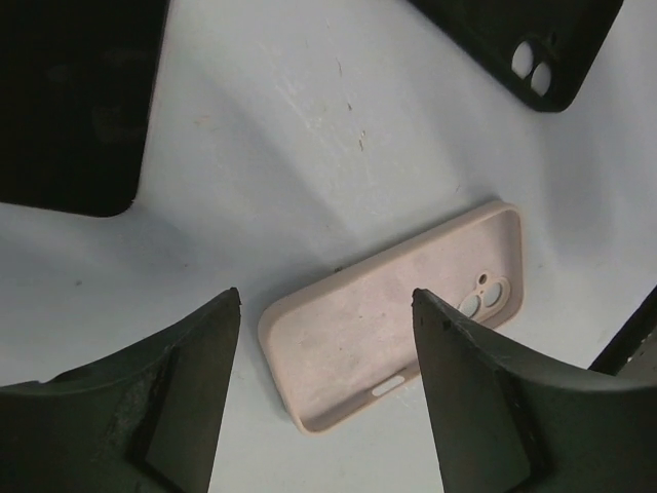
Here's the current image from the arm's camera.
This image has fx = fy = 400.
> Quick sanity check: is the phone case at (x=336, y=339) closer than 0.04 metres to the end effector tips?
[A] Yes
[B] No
B
